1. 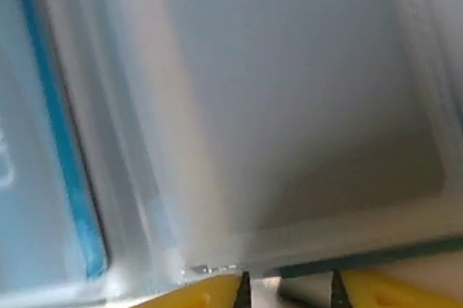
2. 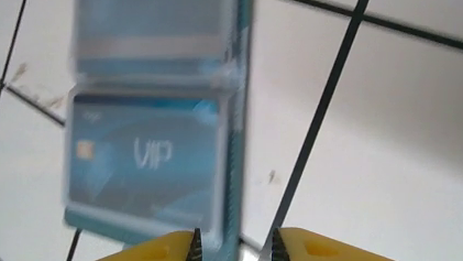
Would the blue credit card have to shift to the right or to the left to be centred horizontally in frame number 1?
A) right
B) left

A

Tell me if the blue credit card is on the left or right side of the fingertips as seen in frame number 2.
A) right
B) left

B

